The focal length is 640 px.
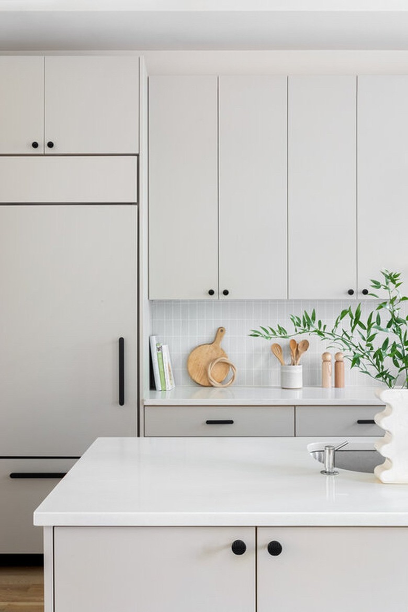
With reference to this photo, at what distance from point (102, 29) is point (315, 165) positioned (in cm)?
136

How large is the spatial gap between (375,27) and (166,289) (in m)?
1.79

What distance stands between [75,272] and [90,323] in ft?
0.87

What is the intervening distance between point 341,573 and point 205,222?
2423 millimetres

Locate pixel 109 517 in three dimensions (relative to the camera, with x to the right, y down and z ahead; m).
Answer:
(-0.21, 0.46, 1.41)

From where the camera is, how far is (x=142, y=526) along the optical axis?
4.66 feet

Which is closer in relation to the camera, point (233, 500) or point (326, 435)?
point (233, 500)

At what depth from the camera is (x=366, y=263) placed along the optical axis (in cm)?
358

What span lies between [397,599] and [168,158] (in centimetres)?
269

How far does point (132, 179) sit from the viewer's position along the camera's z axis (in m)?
3.23

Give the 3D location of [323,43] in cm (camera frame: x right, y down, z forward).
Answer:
(67, -149, 364)

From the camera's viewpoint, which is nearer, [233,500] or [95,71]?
[233,500]

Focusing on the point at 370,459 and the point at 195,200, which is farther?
the point at 195,200

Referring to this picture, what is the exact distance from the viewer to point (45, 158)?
3.23m

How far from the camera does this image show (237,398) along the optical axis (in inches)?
131

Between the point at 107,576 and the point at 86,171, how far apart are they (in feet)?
7.31

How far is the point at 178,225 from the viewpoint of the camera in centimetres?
358

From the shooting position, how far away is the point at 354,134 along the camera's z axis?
3582 millimetres

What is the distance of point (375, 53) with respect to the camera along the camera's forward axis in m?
3.76

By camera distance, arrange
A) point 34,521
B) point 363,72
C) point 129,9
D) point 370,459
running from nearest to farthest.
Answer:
point 34,521 → point 370,459 → point 129,9 → point 363,72

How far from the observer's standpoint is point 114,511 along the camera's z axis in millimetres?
1420

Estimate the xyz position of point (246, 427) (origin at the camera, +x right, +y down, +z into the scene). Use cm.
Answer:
(21, 62, 327)

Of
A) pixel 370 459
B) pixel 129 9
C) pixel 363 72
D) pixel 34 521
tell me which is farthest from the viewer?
pixel 363 72
